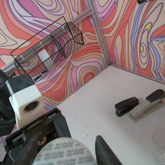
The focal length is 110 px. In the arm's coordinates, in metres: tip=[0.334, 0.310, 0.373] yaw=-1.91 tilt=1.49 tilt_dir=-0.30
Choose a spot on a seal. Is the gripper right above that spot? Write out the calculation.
Seal: pixel (62, 157)
Where the gripper would land: (68, 142)
Error right in the image: about -0.001 m
Error up in the image: about -0.014 m
Image right, in the arm's axes = (cos(yaw), sin(yaw)) = (cos(-1.91), sin(-1.91)) = (-0.333, -0.943)
Image up, in the arm's axes = (-sin(yaw), cos(yaw)) = (0.943, -0.333)
Move = error right * image right + error up * image up = -0.001 * (-0.333, -0.943) + (-0.014) * (0.943, -0.333) = (-0.013, 0.006) m
Goal = tip + move = (0.334, 0.310) + (-0.013, 0.006) = (0.321, 0.316) m
Distance to move = sqrt((-0.013)^2 + 0.006^2) = 0.014 m
Lined up (within 0.02 m)? 0.014 < 0.02, so yes
